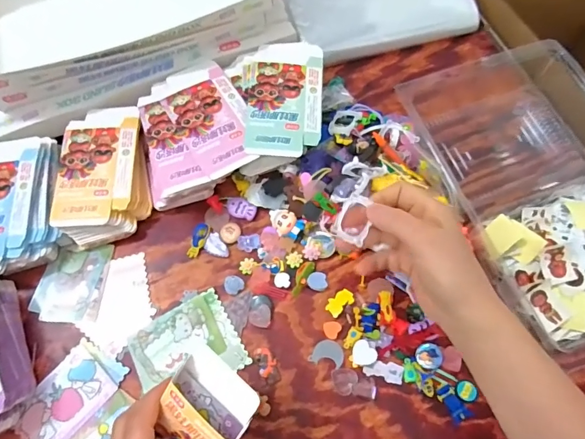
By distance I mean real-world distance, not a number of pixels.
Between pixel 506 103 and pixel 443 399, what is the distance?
14.54 inches

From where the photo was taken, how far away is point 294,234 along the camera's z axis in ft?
1.494

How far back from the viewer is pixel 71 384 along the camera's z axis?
409 mm

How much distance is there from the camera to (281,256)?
45.4 cm

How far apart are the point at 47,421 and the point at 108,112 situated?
0.334 meters

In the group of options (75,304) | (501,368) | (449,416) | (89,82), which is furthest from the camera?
(89,82)

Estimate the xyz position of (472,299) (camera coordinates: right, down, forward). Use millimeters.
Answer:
(129, 57, 303)

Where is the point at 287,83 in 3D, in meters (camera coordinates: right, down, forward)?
(-0.006, -0.158, 0.485)

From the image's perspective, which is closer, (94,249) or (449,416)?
(449,416)

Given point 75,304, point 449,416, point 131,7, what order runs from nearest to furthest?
point 449,416 < point 75,304 < point 131,7

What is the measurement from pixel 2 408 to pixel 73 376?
6.2 centimetres

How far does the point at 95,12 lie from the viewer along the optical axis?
0.539 m

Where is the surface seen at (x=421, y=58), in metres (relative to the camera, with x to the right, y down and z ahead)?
(0.173, -0.215, 0.563)

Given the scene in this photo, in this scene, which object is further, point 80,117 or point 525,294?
point 80,117

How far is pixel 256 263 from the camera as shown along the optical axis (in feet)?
1.488

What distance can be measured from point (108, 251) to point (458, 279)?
1.193 ft

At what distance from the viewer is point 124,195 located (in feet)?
1.483

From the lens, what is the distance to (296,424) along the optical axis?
39.3 centimetres

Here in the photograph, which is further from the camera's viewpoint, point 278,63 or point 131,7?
point 131,7

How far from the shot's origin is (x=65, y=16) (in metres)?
0.529

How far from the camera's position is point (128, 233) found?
46.2 cm

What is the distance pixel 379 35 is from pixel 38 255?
19.43 inches

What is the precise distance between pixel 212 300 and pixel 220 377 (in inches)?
4.83
